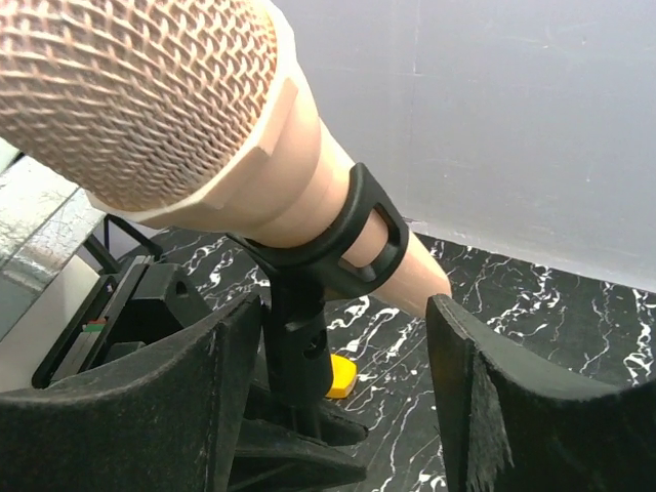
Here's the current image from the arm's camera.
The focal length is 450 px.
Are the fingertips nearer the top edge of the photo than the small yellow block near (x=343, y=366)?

yes

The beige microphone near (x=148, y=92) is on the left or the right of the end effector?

left

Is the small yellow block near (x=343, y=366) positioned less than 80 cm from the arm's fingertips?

yes

